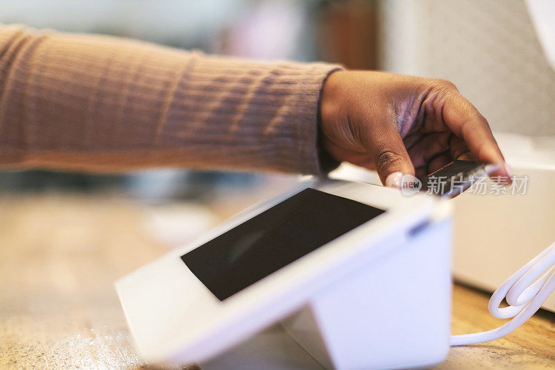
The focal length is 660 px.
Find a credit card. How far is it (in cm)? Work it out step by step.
Position in the image: (455, 178)
Edge pixels: (420, 189), (498, 164)
Size in pixels = sqrt((498 - 420)**2 + (189 - 164)**2) = 82 px
Physical size ~ 5.4 cm
Depth = focal length * physical size / size in pixels = 660 * 5.4 / 82 = 43.5 cm
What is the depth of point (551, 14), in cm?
57.3
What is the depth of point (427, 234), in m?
0.405
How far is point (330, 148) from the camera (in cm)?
63.7
